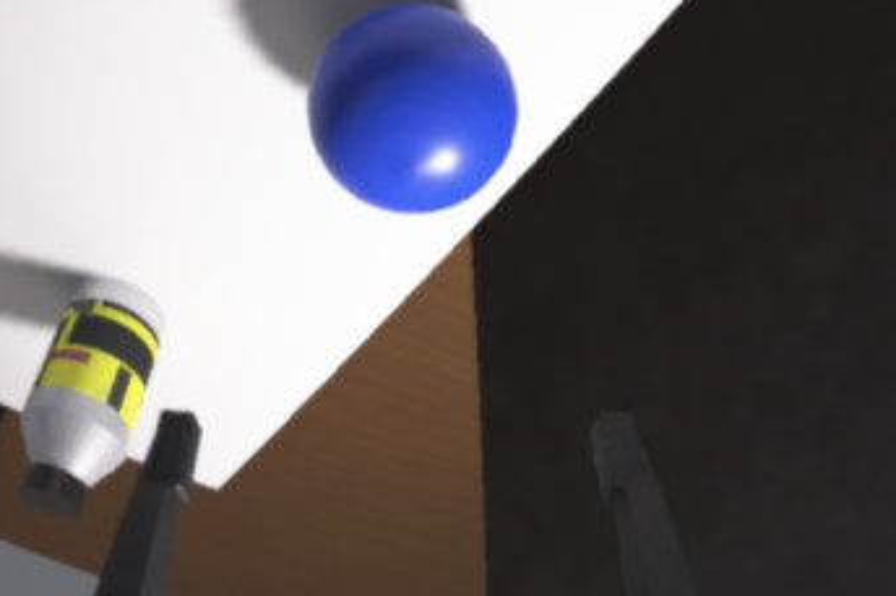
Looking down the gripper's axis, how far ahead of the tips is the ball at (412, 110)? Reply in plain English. The ball at (412, 110) lies ahead of the gripper tips, along the gripper axis, by 8.4cm.
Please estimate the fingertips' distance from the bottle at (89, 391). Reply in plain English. From the end effector fingertips to the bottle at (89, 391) it is 20.3cm.
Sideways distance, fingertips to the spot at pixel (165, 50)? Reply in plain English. Centering the tool tip on the spot at pixel (165, 50) calls for a sideways translation of 8.7cm to the left.
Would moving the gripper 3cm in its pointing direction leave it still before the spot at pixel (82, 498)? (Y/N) Y
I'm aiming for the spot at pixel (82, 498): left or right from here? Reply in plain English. The spot at pixel (82, 498) lies to the gripper's left.
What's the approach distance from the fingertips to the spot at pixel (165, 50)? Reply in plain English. Projected onto the approach axis, the distance from the fingertips to the spot at pixel (165, 50) comes to 15.0cm.
